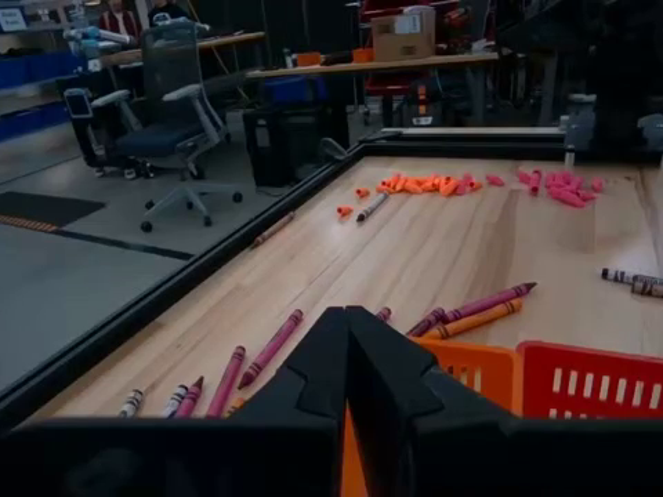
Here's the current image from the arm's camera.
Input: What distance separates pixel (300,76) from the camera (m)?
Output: ~3.278 m
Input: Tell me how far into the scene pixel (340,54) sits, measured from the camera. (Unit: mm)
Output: ~3003 mm
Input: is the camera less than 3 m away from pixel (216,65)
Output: no
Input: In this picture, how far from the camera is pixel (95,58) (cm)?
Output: ~360.4 cm
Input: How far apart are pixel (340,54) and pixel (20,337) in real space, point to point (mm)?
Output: ~2475 mm
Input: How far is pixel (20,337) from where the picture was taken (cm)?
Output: ~186.6 cm
